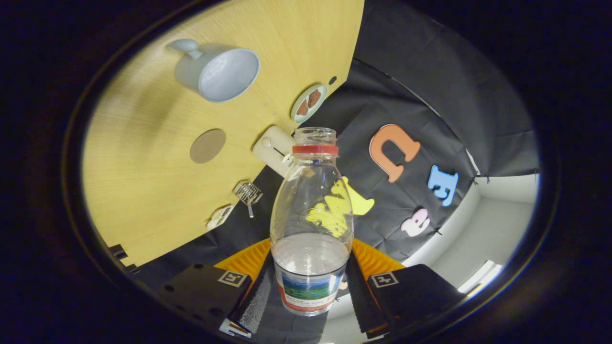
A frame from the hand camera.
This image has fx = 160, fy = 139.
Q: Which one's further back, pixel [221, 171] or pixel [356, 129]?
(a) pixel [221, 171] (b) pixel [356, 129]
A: (b) pixel [356, 129]
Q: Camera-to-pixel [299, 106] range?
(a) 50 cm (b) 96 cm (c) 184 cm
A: (a) 50 cm
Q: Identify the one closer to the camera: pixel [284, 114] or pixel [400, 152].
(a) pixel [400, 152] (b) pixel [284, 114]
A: (b) pixel [284, 114]
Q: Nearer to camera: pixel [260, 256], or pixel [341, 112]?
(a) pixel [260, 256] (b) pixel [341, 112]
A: (a) pixel [260, 256]
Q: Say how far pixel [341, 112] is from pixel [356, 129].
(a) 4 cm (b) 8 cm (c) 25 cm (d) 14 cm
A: (d) 14 cm
